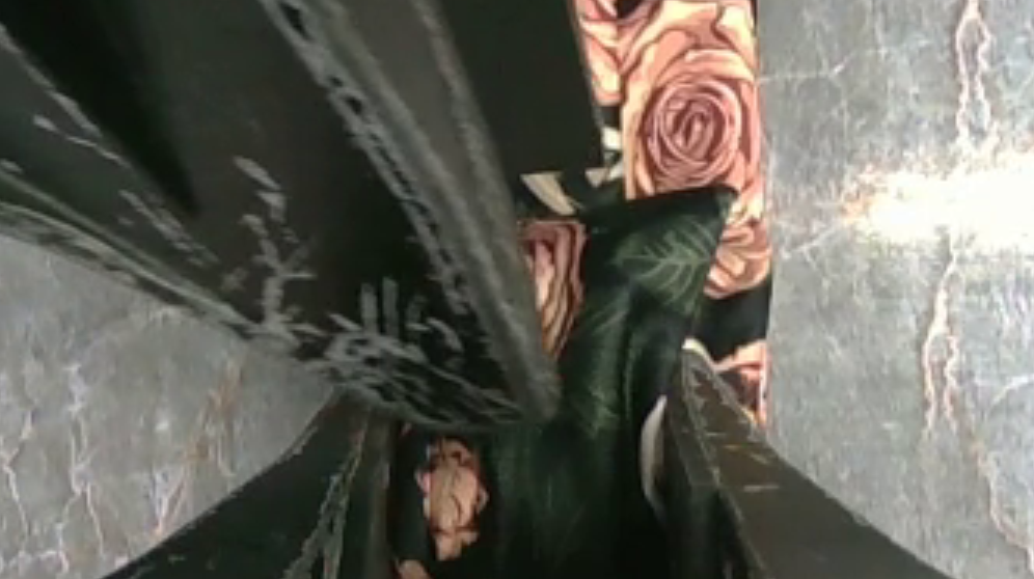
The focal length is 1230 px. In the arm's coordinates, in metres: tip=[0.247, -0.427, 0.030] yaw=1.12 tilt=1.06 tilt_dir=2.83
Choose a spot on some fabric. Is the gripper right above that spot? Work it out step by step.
Fabric: at (524, 533)
Going straight down, the gripper lands at: (546, 381)
Error right in the picture ≈ 0.002 m
Error up in the picture ≈ -0.017 m
Picture right, in the arm's axes = (cos(yaw), sin(yaw)) = (cos(1.12), sin(1.12)) = (0.436, 0.900)
Picture up, in the arm's axes = (-sin(yaw), cos(yaw)) = (-0.900, 0.436)
Move = error right · picture right + error up · picture up = 0.002 · (0.436, 0.900) + (-0.017) · (-0.900, 0.436) = (0.016, -0.006) m
New position = tip + move = (0.247, -0.427) + (0.016, -0.006) = (0.263, -0.433) m
Distance to move = √(0.016² + (-0.006)²) = 0.017 m
Lined up (within 0.02 m)? 0.017 < 0.02, so yes
